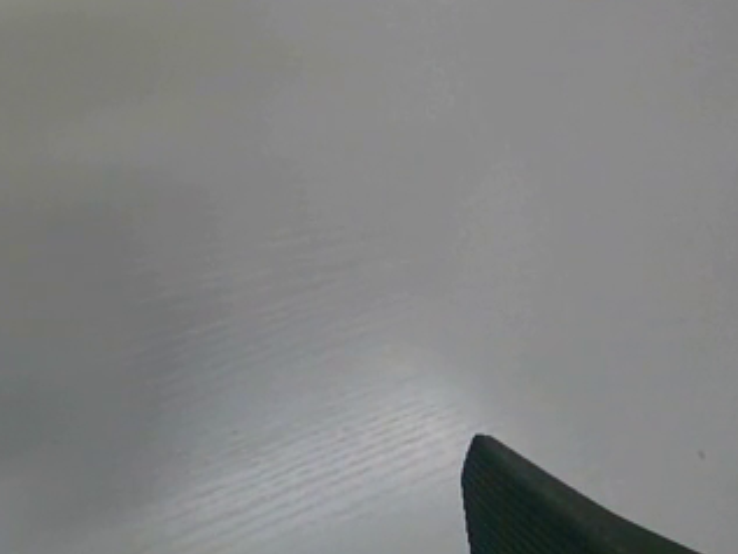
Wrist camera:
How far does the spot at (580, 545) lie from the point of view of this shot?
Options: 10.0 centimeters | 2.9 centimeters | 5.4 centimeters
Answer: 10.0 centimeters
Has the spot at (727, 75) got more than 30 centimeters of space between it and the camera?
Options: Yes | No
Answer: Yes
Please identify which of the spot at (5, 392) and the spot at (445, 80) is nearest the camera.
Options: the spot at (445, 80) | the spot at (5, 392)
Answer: the spot at (5, 392)
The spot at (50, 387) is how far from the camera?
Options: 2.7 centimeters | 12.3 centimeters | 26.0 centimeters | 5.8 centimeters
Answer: 26.0 centimeters
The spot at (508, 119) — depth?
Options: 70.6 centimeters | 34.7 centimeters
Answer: 34.7 centimeters
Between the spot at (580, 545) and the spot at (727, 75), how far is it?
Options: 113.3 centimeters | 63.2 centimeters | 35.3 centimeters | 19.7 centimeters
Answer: 35.3 centimeters
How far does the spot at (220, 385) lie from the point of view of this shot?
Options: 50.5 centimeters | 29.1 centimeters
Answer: 29.1 centimeters
